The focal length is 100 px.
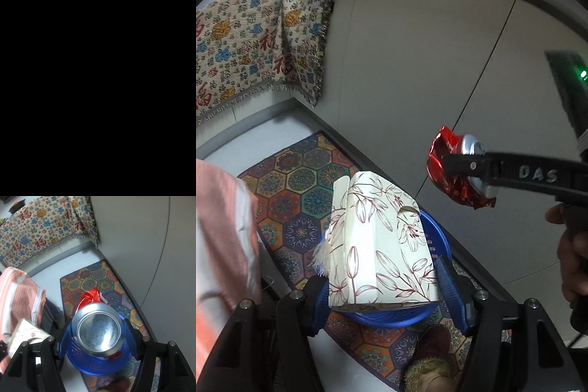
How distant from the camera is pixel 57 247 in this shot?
85.2cm

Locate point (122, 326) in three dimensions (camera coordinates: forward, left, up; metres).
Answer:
(0.101, -0.028, -0.036)

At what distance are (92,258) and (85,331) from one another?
0.898m

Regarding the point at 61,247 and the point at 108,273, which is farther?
the point at 61,247

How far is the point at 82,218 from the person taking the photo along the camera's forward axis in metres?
0.535

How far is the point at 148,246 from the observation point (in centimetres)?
22.2

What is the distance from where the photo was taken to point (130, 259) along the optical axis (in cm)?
36.4

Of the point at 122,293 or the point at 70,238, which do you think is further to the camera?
the point at 70,238

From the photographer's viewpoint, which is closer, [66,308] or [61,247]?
[66,308]

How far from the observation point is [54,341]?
69mm

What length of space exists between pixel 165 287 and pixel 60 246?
97.6cm

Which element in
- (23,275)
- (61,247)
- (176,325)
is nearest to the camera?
(176,325)

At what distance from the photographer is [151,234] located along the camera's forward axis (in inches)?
7.16

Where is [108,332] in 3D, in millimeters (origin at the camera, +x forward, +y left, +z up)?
(97, -12, -41)

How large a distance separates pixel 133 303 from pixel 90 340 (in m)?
0.554

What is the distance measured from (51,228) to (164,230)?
88.5 centimetres

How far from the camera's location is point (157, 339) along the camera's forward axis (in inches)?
14.73

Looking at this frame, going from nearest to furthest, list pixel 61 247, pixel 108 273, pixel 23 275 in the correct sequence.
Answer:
pixel 23 275 < pixel 108 273 < pixel 61 247

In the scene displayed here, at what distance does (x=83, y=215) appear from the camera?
0.496m

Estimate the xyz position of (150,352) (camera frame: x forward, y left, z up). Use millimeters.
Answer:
(55, -40, -44)

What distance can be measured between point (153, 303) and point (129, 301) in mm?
282

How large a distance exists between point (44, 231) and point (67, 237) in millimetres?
243

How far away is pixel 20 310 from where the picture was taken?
214 mm
